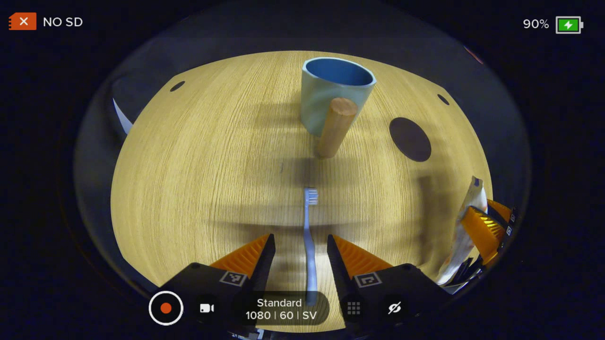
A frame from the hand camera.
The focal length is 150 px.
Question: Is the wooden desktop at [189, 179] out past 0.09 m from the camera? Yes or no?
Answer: Yes.

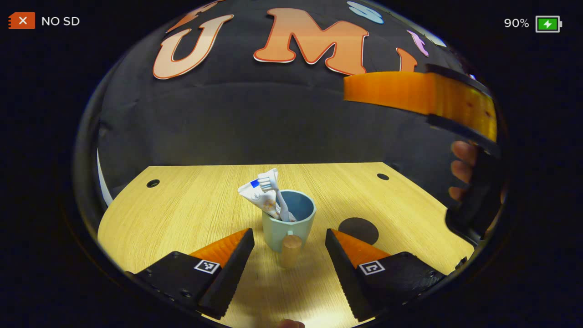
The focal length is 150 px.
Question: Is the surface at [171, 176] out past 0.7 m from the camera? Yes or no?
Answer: No.

